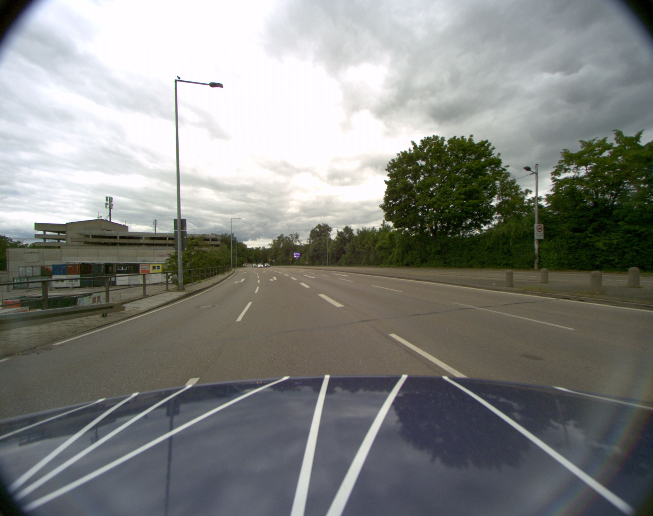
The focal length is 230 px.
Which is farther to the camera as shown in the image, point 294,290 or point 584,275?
point 584,275

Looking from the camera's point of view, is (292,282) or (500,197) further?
(500,197)

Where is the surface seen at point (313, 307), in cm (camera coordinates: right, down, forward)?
(-52, 166, 814)

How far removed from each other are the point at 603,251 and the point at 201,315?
23606mm

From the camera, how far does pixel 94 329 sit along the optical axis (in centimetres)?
610

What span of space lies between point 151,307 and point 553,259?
25.6m

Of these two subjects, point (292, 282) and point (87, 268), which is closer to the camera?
point (292, 282)

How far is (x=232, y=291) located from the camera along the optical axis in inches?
539

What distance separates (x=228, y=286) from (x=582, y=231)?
26431mm

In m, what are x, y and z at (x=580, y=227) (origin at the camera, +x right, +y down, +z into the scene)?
(17.94, -2.32, 16.30)

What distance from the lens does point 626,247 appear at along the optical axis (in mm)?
14111

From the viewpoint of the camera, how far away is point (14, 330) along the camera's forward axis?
4665 millimetres

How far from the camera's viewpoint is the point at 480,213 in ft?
84.2

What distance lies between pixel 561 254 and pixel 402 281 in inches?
492

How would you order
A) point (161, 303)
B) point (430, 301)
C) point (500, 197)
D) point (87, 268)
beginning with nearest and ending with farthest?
point (430, 301)
point (161, 303)
point (500, 197)
point (87, 268)

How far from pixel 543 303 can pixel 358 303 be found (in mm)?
5974

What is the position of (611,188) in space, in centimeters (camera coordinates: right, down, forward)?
(1835, -469, 1486)

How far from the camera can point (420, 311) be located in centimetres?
695

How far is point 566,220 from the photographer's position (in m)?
17.8

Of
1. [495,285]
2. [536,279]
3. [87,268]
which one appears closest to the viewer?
[495,285]

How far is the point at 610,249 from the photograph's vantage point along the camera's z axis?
1477cm

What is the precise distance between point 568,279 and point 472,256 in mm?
10629

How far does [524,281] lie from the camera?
43.7ft
